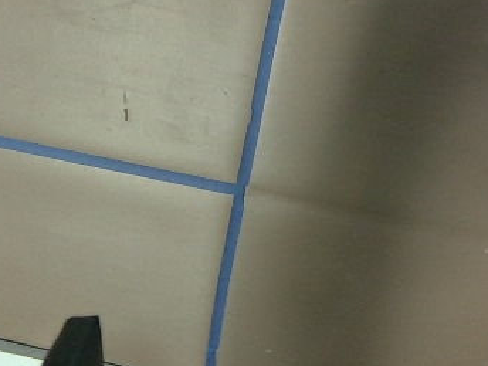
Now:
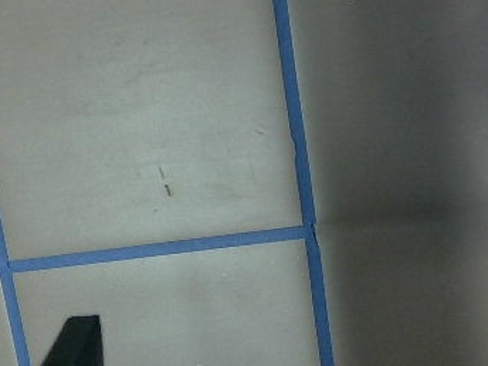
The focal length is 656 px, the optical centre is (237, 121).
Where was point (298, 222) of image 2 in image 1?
[233, 179]
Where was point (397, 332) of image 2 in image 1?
[285, 297]
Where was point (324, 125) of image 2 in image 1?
[284, 106]
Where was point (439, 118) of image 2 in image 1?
[386, 134]
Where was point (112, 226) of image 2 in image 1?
[67, 129]
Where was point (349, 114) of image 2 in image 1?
[310, 104]
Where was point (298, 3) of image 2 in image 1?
out of view
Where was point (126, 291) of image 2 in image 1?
[63, 188]
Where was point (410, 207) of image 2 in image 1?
[333, 201]
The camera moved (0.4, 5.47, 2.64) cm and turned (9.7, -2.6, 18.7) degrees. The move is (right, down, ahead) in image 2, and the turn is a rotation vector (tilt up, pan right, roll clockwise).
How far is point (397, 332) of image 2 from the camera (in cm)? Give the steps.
Same point in image 1: (285, 297)
Lens distortion: small
With the camera's turn undone = (285, 297) rotated by (-9.7, 2.6, -18.7) degrees = (395, 390)
Parallax in y = 390 - 332 = 58 px
Pixels from centre = 390 - 121 = 269 px
Depth = (focal length * move down - pixels from centre * move ahead) / parallax = (656 * 5.47 - 269 * 2.64) / 58 = (3588.32 - 710.16) / 58 = 2878.16 / 58 = 49.6 cm
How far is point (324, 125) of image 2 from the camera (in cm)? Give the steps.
Same point in image 1: (284, 106)
Lens distortion: small
With the camera's turn undone = (284, 106) rotated by (-9.7, 2.6, -18.7) degrees = (325, 197)
Parallax in y = 197 - 125 = 72 px
Pixels from centre = 197 - 121 = 76 px
Depth = (focal length * move down - pixels from centre * move ahead) / parallax = (656 * 5.47 - 76 * 2.64) / 72 = (3588.32 - 200.64) / 72 = 3387.68 / 72 = 47.1 cm
